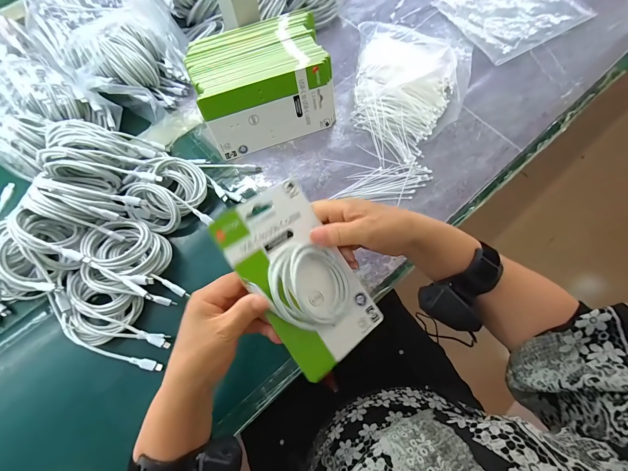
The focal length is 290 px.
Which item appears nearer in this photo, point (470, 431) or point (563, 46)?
point (470, 431)

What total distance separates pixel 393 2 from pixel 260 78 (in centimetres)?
36.0

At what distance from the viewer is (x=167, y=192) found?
0.407m

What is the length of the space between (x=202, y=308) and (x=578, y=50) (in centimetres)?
71.9

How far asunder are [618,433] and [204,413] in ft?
1.104

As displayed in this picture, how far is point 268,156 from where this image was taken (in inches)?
18.49

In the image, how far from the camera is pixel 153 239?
0.406 m

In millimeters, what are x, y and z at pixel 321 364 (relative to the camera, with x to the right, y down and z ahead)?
(7, 124, 283)

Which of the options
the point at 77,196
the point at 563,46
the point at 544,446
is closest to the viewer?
the point at 544,446

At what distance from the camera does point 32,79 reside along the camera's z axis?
0.398 meters

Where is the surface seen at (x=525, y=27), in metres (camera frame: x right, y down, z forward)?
(0.382, -0.376, 0.530)

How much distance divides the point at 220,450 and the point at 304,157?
1.249ft

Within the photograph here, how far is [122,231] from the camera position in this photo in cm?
41.0

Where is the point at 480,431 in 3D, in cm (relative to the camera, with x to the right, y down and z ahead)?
(13.3, 15.7, 23.4)

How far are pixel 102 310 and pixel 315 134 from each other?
1.281 ft

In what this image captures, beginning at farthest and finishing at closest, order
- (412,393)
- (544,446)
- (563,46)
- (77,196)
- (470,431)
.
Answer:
1. (563,46)
2. (412,393)
3. (77,196)
4. (470,431)
5. (544,446)

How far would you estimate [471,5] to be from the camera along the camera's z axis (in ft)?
1.806

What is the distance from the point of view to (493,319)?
32.2 cm

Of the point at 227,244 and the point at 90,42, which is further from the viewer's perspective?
the point at 90,42

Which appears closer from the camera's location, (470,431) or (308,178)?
(470,431)

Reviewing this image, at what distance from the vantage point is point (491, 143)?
0.461 m

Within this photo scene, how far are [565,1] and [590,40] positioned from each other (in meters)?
0.102

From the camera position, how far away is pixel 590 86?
19.15 inches
